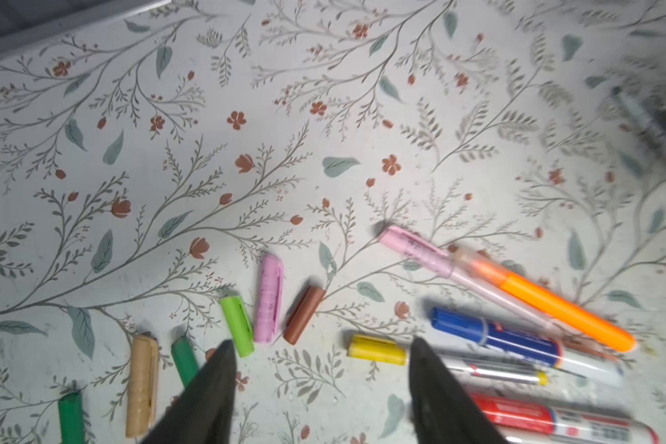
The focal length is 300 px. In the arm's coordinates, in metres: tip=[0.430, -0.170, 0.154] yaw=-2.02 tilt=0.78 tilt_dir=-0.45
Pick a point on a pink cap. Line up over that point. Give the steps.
Pink cap: at (271, 265)
Where the gripper would land: (318, 318)
Gap right in the picture ≈ -0.035 m
Gap up in the picture ≈ 0.036 m
Picture right, in the arm's axes = (cos(yaw), sin(yaw)) = (cos(-2.02), sin(-2.02)) = (-0.434, -0.901)
Picture up, in the arm's axes = (-sin(yaw), cos(yaw)) = (0.901, -0.434)
Move = gap right * picture right + gap up * picture up = -0.035 * (-0.434, -0.901) + 0.036 * (0.901, -0.434) = (0.048, 0.016) m
Target = tip + move = (0.430, -0.170) + (0.048, 0.016) = (0.478, -0.154) m
Length of the move = sqrt(0.048^2 + 0.016^2) = 0.051 m
Already lined up (within 0.02 m)? 0.051 >= 0.02, so no
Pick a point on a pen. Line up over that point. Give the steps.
Pen: at (607, 333)
Where the gripper would land: (318, 318)
Gap right in the picture ≈ 0.207 m
Gap up in the picture ≈ -0.011 m
Picture right, in the arm's axes = (cos(yaw), sin(yaw)) = (cos(-2.02), sin(-2.02)) = (-0.434, -0.901)
Picture up, in the arm's axes = (-sin(yaw), cos(yaw)) = (0.901, -0.434)
Move = gap right * picture right + gap up * picture up = 0.207 * (-0.434, -0.901) + (-0.011) * (0.901, -0.434) = (-0.100, -0.182) m
Target = tip + move = (0.430, -0.170) + (-0.100, -0.182) = (0.330, -0.352) m
Length of the move = sqrt((-0.100)^2 + (-0.182)^2) = 0.208 m
Already lined up (within 0.02 m)? 0.208 >= 0.02, so no
